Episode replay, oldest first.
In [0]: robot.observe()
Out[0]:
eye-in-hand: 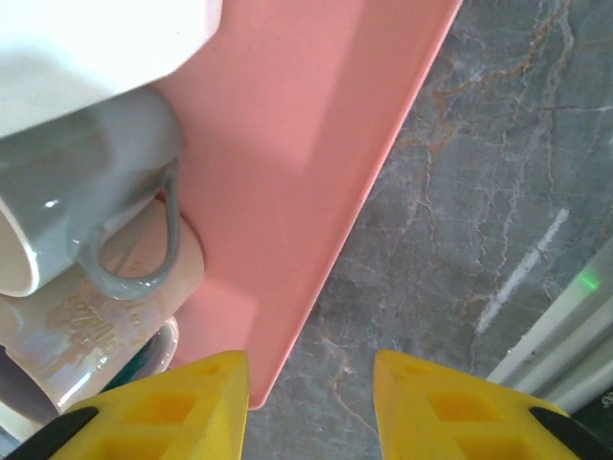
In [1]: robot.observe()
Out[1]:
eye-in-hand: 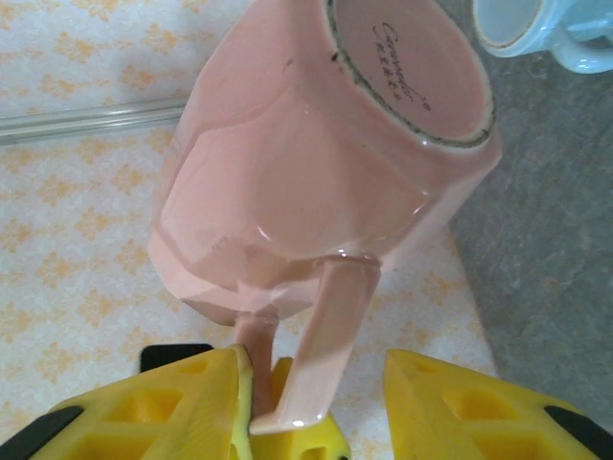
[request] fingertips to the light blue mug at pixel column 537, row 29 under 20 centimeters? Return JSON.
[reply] {"result": false}
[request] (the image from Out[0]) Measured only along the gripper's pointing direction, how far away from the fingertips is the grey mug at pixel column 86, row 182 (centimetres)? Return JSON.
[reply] {"result_cm": 7.0}
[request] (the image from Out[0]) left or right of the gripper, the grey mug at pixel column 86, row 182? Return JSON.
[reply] {"result": "left"}
